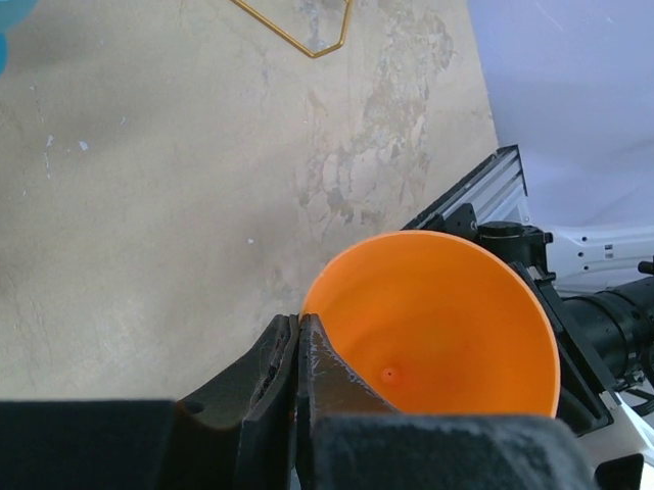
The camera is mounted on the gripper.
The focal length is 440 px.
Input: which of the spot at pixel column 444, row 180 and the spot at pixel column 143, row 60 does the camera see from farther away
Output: For the spot at pixel column 444, row 180 versus the spot at pixel column 143, row 60, the deeper object is the spot at pixel column 444, row 180.
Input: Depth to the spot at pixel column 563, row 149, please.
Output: The estimated depth of the spot at pixel column 563, row 149 from the camera is 28.7 in.
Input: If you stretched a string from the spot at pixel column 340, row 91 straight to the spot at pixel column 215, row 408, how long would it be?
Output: The spot at pixel column 340, row 91 and the spot at pixel column 215, row 408 sit about 19.0 in from each other.
